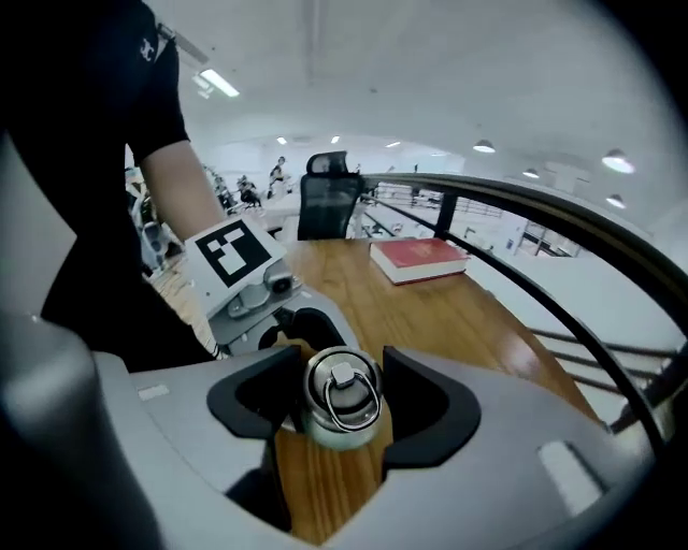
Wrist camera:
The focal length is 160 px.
the steel lid at pixel (341, 393) camera distance	3.2 in.
point (195, 278) camera distance	3.9 in.
point (399, 319) camera distance	11.3 in.
point (450, 342) camera distance	9.4 in.
point (225, 158) camera distance	127.0 in.
point (431, 167) camera distance	174.9 in.
point (376, 308) camera distance	12.4 in.
point (253, 147) z distance from camera	131.6 in.
